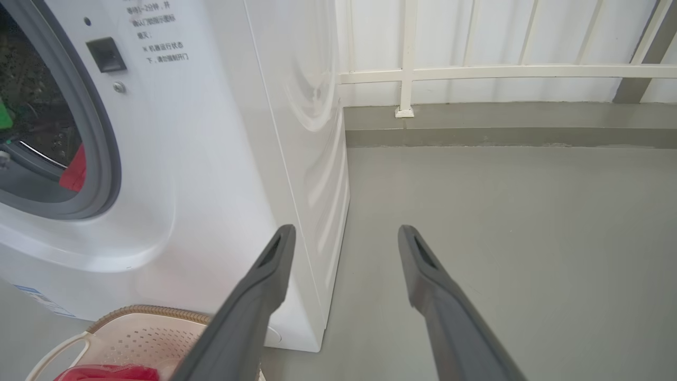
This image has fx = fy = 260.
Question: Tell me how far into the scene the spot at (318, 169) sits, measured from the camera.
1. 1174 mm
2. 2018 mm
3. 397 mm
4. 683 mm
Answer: 3. 397 mm

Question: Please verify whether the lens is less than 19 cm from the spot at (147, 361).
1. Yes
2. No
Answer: 2. No

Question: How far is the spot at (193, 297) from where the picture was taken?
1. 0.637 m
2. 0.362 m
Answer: 2. 0.362 m

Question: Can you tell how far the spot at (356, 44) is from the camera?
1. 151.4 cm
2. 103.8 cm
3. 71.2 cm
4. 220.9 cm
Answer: 2. 103.8 cm

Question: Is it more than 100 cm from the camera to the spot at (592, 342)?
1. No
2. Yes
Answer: 1. No

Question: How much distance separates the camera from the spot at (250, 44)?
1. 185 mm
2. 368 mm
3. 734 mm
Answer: 1. 185 mm

